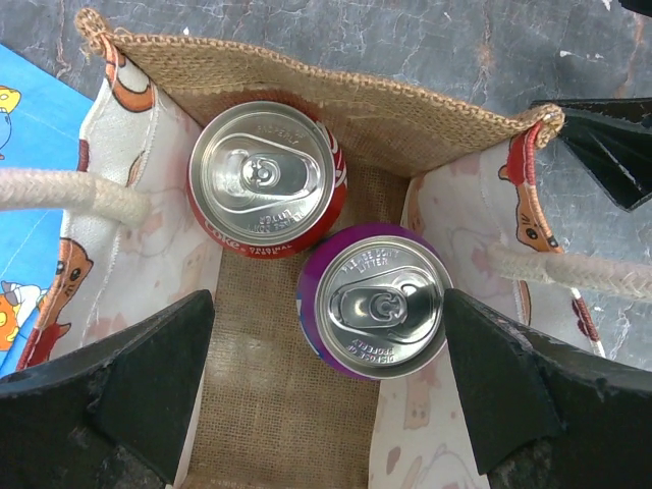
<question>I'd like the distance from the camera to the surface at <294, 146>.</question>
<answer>I'd say 14.7 cm.</answer>
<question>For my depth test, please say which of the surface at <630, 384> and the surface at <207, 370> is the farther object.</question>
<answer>The surface at <207, 370> is the farther one.</answer>
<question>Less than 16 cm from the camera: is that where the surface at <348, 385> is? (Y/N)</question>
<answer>N.</answer>
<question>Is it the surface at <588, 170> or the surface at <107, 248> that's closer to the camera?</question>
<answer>The surface at <107, 248>, it seems.</answer>
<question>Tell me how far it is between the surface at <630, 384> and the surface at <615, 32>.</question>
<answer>About 31.0 cm, straight-line.</answer>
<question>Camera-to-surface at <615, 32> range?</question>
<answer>Close to 27.3 cm.</answer>
